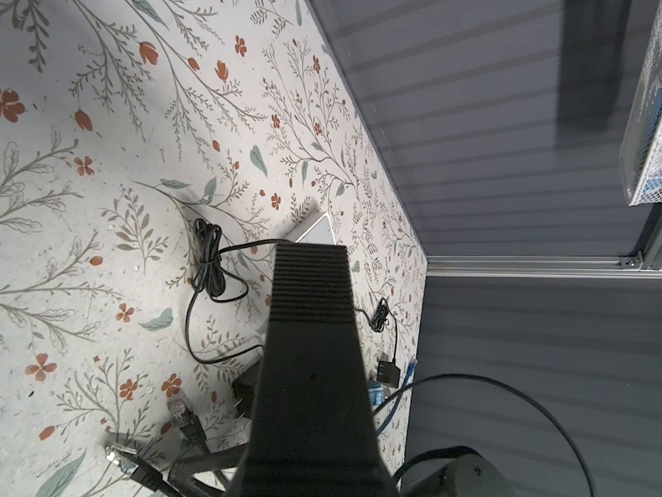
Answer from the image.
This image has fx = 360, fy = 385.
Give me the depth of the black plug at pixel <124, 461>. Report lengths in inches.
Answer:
About 8.6 inches.
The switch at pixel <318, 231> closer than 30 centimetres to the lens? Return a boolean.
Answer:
False
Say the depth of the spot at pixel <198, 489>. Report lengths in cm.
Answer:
About 24.7 centimetres.
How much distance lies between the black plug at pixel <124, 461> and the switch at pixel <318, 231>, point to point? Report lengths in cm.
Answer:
About 27.7 centimetres.
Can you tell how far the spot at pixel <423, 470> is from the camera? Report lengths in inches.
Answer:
About 31.5 inches.
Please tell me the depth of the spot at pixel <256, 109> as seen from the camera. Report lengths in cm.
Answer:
About 36.3 centimetres.
